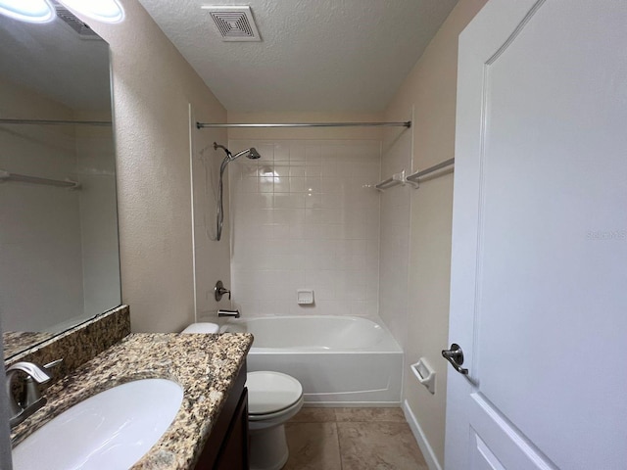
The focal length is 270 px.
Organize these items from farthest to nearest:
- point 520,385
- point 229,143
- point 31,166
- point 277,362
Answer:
point 229,143
point 277,362
point 31,166
point 520,385

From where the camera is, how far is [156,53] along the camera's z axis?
133 centimetres

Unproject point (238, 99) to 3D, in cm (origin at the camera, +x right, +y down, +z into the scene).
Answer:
(-63, -113, 224)

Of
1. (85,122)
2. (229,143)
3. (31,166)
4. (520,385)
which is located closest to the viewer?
(520,385)

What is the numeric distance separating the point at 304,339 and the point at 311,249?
34.3 inches

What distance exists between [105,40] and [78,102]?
0.30 metres

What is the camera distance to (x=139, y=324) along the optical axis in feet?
3.87

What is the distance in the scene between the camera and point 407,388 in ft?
6.23

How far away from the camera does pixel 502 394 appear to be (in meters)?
0.65

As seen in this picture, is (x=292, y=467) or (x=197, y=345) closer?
(x=197, y=345)

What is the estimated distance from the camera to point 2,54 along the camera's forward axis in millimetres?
676

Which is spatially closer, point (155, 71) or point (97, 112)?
point (97, 112)

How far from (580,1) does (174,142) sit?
164 centimetres

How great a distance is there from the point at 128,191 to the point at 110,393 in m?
0.76

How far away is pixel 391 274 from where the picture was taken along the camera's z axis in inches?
88.6

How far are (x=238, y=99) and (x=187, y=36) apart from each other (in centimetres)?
80

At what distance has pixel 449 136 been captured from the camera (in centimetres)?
128

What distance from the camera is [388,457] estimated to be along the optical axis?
1.56 m

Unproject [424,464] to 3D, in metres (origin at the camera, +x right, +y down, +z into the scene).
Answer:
(0.63, 1.30, 1.52)

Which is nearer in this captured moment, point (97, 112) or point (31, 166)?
point (31, 166)

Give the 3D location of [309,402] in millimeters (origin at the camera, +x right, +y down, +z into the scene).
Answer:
(-33, 1250, 1993)

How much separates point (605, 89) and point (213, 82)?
6.99 ft

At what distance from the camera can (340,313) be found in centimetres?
265
